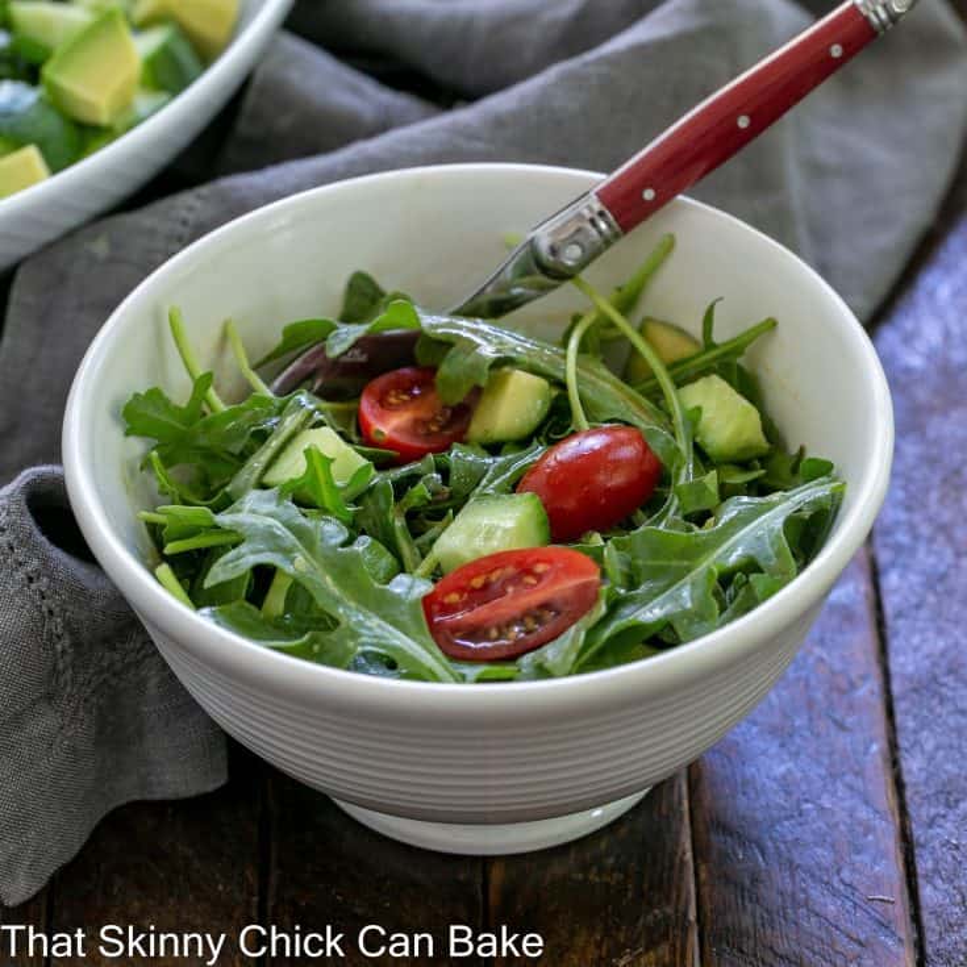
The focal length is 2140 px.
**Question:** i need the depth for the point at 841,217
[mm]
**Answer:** 537 mm

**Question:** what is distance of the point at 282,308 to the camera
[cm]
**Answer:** 43.5 cm

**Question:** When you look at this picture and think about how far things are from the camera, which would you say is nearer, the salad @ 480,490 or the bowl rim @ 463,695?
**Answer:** the bowl rim

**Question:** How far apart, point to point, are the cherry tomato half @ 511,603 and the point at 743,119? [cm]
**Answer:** 11.7 cm

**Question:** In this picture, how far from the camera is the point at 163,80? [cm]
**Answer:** 53.0 cm

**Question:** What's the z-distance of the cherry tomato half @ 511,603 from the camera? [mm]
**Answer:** 358 mm

